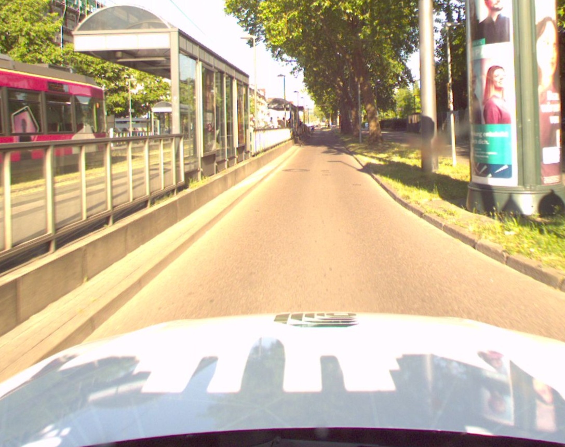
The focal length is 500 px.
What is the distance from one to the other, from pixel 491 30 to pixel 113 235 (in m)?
6.36

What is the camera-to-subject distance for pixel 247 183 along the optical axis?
12967mm

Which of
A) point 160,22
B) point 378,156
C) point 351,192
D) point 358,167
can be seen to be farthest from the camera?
point 378,156

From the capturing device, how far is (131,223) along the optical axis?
6.04 m

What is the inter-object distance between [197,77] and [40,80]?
732 cm

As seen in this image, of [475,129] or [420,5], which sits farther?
[420,5]

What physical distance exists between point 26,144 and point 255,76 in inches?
616

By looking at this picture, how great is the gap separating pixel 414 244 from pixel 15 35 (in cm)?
3798

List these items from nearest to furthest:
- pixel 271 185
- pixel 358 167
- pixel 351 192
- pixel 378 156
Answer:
1. pixel 351 192
2. pixel 271 185
3. pixel 358 167
4. pixel 378 156

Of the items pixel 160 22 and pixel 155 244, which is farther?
pixel 160 22

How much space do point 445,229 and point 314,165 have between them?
13.0 meters

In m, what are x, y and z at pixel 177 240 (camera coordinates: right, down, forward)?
(-1.30, 0.18, 6.58)

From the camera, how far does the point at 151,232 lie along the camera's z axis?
6.75 m

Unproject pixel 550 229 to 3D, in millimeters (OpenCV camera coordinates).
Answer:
(3425, 71, 6367)

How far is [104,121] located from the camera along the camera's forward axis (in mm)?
19028

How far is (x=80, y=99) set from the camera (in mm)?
16929

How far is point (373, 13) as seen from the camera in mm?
21596

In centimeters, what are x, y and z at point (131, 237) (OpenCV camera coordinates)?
(-173, 13, 607)

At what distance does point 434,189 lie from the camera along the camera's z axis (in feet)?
35.5

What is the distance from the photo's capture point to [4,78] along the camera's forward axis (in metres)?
13.0

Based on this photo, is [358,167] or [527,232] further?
[358,167]

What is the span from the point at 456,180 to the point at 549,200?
17.7ft

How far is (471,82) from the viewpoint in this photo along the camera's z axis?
8.19 meters
